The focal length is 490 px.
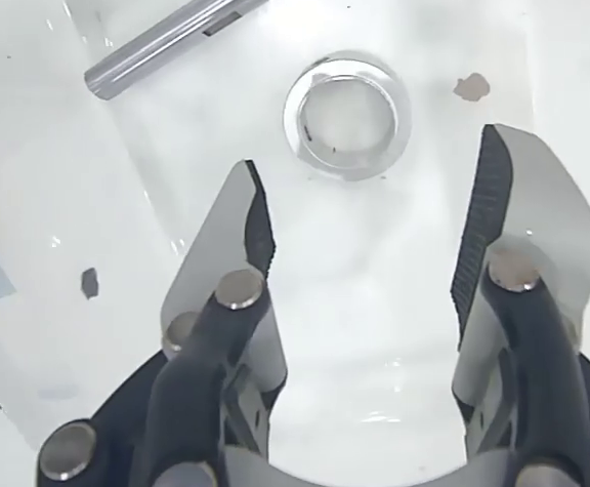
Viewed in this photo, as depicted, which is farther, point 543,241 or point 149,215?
point 149,215

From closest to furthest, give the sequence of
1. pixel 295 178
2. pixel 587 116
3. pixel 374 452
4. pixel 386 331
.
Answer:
1. pixel 587 116
2. pixel 295 178
3. pixel 386 331
4. pixel 374 452

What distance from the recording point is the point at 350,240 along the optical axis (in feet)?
0.775

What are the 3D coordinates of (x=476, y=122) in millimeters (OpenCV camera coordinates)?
(73, -47, 192)

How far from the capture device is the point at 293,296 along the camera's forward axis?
25.9cm

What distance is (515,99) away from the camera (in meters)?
0.184

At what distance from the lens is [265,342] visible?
92 mm

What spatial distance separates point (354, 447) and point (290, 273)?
12.7 centimetres

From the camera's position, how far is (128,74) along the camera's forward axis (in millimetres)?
203

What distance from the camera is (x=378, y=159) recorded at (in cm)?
20.4

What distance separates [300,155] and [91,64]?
92 millimetres

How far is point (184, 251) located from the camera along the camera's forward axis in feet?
0.825

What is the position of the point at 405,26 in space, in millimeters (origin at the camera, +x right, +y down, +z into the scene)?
(40, -81, 175)

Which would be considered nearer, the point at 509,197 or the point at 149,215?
the point at 509,197

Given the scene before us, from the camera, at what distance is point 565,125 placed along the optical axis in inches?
7.35

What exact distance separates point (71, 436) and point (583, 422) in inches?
2.78

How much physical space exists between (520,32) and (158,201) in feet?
0.562

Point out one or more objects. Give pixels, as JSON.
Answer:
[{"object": "metal ring", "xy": [345, 117]}]
